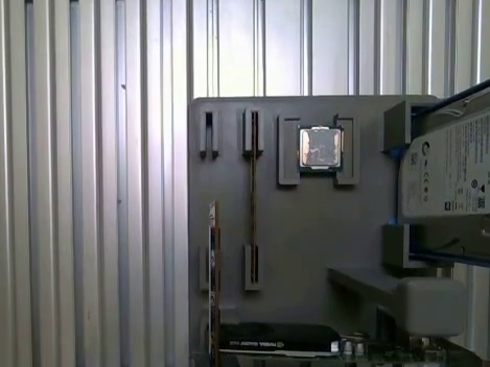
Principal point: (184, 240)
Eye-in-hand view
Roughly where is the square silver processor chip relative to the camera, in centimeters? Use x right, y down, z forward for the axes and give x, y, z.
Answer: (10.9, -7.4, 32.7)
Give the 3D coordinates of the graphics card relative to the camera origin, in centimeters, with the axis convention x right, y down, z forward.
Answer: (6.7, 6.8, 27.7)
